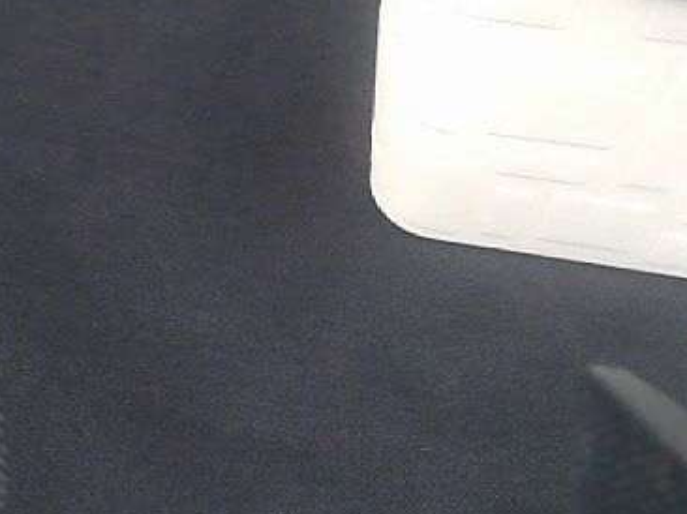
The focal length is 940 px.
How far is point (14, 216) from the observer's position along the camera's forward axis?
422 mm

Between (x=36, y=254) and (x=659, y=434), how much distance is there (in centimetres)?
35.4

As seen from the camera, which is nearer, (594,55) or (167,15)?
(594,55)

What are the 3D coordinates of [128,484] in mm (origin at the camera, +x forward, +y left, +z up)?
(359, 82, -86)

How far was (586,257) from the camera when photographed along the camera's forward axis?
43.8 cm

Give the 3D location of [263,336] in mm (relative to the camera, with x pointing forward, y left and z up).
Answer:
(401, 34, -34)

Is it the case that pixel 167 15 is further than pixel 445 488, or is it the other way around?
pixel 167 15

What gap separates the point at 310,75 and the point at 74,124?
0.126 meters

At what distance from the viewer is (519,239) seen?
17.02 inches

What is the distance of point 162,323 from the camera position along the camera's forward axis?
0.400 metres

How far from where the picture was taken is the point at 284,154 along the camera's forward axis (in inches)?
18.12

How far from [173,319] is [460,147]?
14.1 cm

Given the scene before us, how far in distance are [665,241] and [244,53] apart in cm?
23.2

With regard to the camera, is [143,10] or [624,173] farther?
[143,10]

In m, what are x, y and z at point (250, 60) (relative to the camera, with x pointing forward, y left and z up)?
(0.496, 0.050, 0.105)

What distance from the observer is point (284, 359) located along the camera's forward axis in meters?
0.396

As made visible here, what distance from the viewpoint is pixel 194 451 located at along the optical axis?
37.0cm

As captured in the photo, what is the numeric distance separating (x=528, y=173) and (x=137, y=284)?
17.4 centimetres

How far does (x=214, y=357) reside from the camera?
1.291 ft

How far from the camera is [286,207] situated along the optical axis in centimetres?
44.2
